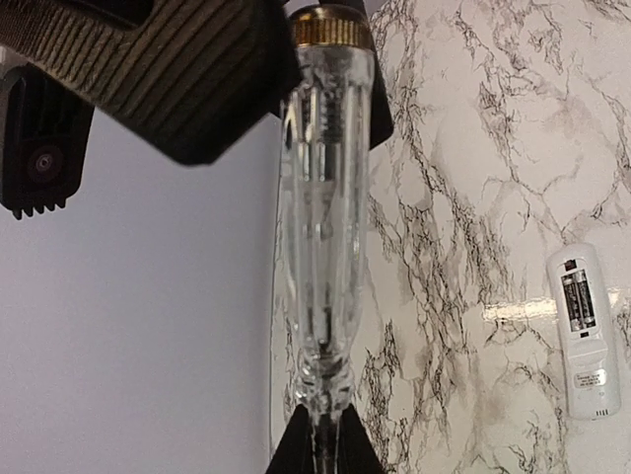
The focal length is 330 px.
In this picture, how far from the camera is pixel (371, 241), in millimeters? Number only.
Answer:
450
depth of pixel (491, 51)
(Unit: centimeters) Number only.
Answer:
31.6
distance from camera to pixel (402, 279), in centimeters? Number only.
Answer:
39.2
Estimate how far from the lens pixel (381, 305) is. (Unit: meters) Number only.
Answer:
0.415
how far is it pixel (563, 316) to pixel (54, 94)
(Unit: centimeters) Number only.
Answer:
33.6
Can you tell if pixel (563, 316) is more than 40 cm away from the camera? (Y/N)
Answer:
N
